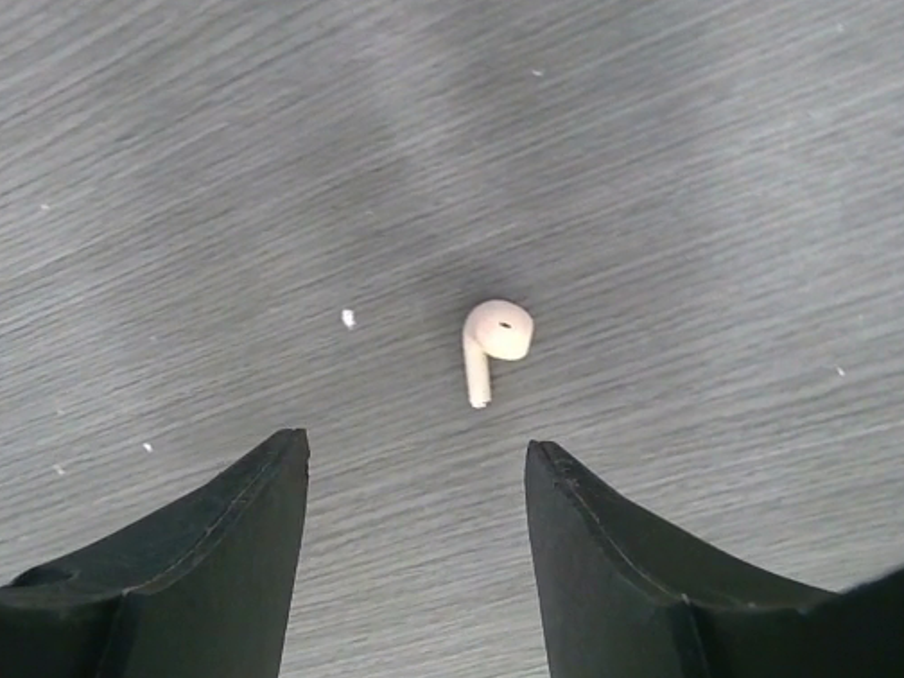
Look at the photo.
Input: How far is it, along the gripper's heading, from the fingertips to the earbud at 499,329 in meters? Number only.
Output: 0.045
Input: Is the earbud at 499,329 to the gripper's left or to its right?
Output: right
